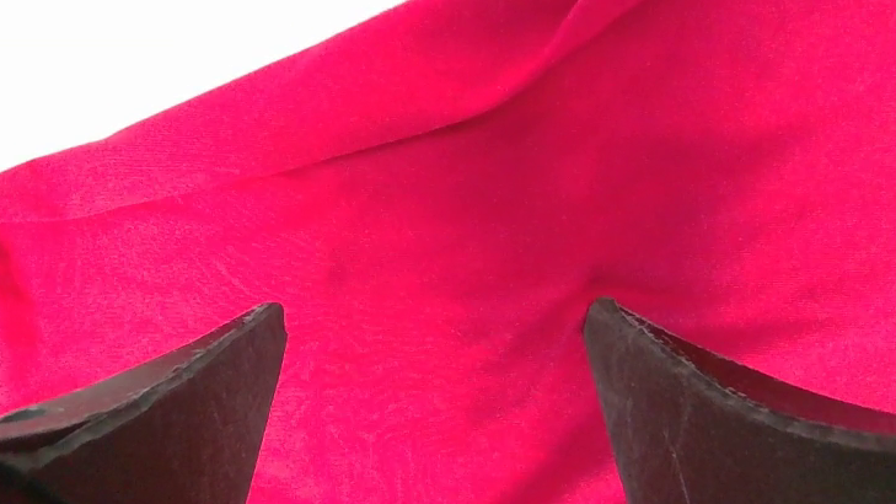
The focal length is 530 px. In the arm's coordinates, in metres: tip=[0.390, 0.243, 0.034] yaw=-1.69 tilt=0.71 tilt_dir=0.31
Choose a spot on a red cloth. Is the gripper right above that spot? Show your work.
Red cloth: pixel (446, 194)
Spot straight below the gripper: (449, 289)
Offset right in the picture: about -0.001 m
Offset up in the picture: about 0.030 m
Picture right, in the arm's axes = (cos(yaw), sin(yaw)) = (cos(-1.69), sin(-1.69)) = (-0.119, -0.993)
Picture up, in the arm's axes = (-sin(yaw), cos(yaw)) = (0.993, -0.119)
Move = offset right * picture right + offset up * picture up = -0.001 * (-0.119, -0.993) + 0.030 * (0.993, -0.119) = (0.030, -0.003) m
Target = tip + move = (0.390, 0.243) + (0.030, -0.003) = (0.420, 0.240) m
Distance to move = sqrt(0.030^2 + (-0.003)^2) = 0.030 m
Lined up (within 0.02 m)? 0.030 >= 0.02, so no
